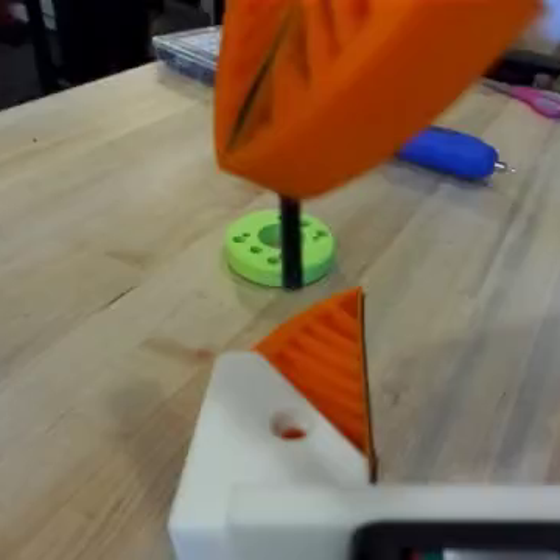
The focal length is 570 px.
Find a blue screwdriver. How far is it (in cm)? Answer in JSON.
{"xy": [447, 150], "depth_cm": 61.2}
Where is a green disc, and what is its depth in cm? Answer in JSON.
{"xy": [252, 249], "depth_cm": 44.8}
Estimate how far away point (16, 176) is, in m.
0.52
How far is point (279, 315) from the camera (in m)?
0.42
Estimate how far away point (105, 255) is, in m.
0.44
